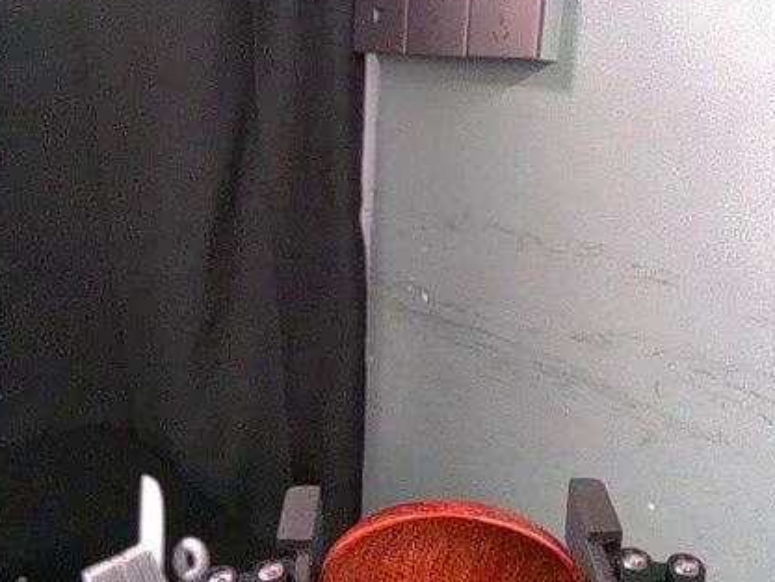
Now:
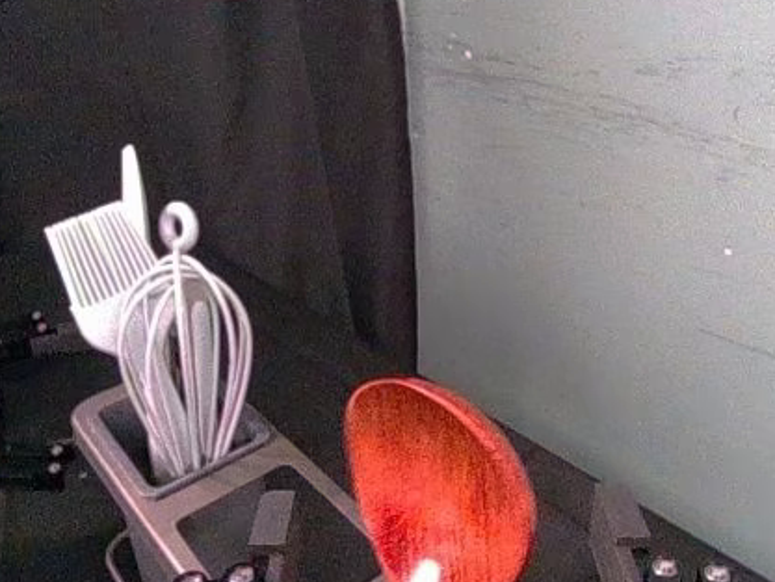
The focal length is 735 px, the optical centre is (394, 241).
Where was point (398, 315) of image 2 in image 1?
[342, 527]
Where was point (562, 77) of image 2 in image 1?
[507, 330]
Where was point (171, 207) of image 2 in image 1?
[186, 541]
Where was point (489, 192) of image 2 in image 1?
[437, 421]
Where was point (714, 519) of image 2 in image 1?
out of view
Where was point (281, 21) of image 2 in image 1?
[258, 253]
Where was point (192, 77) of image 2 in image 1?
[170, 298]
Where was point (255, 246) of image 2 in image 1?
[209, 455]
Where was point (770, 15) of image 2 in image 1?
[683, 310]
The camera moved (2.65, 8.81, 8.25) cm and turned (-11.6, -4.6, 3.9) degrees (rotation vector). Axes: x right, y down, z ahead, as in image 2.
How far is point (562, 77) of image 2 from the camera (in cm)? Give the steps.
Match in image 1: (507, 330)
Lens distortion: small
With the camera's turn undone = (507, 330) rotated by (11.6, 4.6, -3.9) degrees = (569, 171)
Shift in y = 171 - 77 = 94 px
Pixels from centre = 171 - 241 = -70 px
Depth = (focal length * move down - pixels from centre * move ahead) / shift = (735 * 8.81 - (-70) * 8.25) / 94 = (6475.35 - (-577.5)) / 94 = 7052.85 / 94 = 75.0 cm
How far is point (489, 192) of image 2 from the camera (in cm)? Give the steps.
Match in image 1: (437, 421)
Lens distortion: small
With the camera's turn undone = (437, 421) rotated by (11.6, 4.6, -3.9) degrees = (502, 264)
Shift in y = 264 - 192 = 72 px
Pixels from centre = 264 - 241 = 23 px
Depth = (focal length * move down - pixels from centre * move ahead) / shift = (735 * 8.81 - 23 * 8.25) / 72 = (6475.35 - 189.75) / 72 = 6285.6 / 72 = 87.3 cm
